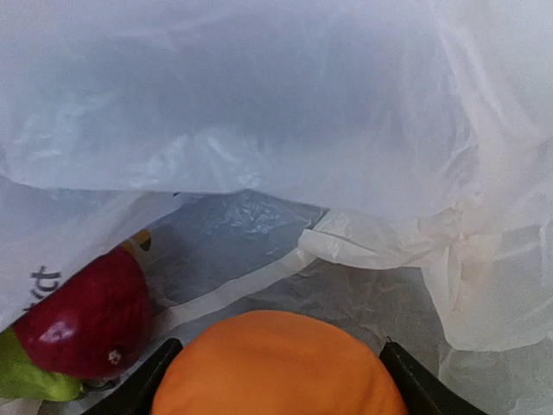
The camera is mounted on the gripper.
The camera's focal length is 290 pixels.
Operator: If I'm looking through this camera, how far away is the point at 310,284, in inches?
Robot: Approximately 5.4 inches
Operator: If I'm looking through this camera, how far away is the point at 226,333, in inches?
Robot: Approximately 3.0 inches
Operator: If I'm looking through this camera, how far away is the orange fruit at pixel 276,367, in inches?
Robot: Approximately 2.6 inches
